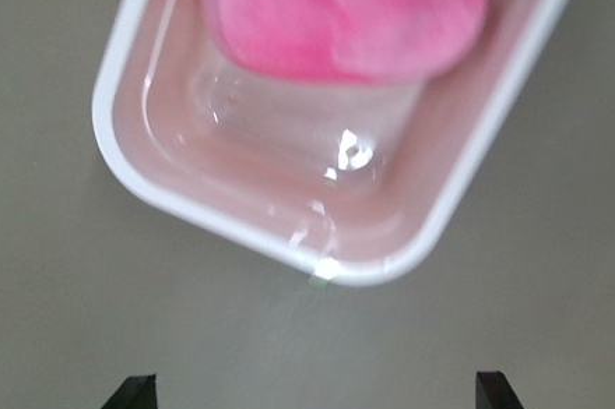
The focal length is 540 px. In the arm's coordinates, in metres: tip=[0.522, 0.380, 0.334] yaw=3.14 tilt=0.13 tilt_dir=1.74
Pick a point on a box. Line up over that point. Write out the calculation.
Box: at (136, 74)
Spot straight below the gripper: (328, 166)
Gap right in the image: about -0.122 m
Gap up in the image: about 0.086 m
Image right, in the arm's axes = (cos(yaw), sin(yaw)) = (cos(3.14), sin(3.14)) = (-1.000, 0.002)
Image up, in the arm's axes = (-sin(yaw), cos(yaw)) = (-0.002, -1.000)
Move = gap right * image right + gap up * image up = -0.122 * (-1.000, 0.002) + 0.086 * (-0.002, -1.000) = (0.122, -0.086) m
New position = tip + move = (0.522, 0.380) + (0.122, -0.086) = (0.644, 0.294) m
Distance to move = sqrt(0.122^2 + (-0.086)^2) = 0.149 m
Lined up before moving (within 0.02 m)? 0.149 >= 0.02, so no
